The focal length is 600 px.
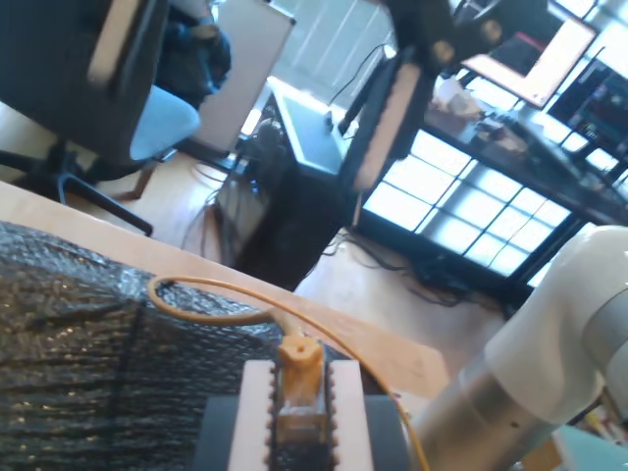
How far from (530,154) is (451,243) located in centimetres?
77.5

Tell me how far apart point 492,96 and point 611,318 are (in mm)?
1703

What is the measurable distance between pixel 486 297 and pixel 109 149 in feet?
6.468

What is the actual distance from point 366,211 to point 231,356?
2.105m

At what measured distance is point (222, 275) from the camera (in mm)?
680

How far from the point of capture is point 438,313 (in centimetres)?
240.4

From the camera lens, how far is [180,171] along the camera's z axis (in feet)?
7.096

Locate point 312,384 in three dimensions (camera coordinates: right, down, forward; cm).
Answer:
(-0.1, 3.0, 12.4)

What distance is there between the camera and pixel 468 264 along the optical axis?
8.849 ft

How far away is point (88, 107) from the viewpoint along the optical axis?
1.175 meters

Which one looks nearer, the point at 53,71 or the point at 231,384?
the point at 231,384

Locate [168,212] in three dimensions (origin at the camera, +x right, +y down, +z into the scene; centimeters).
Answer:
(-47.8, -8.9, 194.9)

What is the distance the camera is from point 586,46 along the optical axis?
1.821 metres

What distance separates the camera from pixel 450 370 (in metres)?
2.154

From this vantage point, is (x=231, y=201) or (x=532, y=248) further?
(x=532, y=248)

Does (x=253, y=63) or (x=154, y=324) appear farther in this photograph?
(x=253, y=63)

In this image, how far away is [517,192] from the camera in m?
2.470

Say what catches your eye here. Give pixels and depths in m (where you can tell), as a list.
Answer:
- cable [208, 319]
- orange boot [299, 388]: 0.123 m
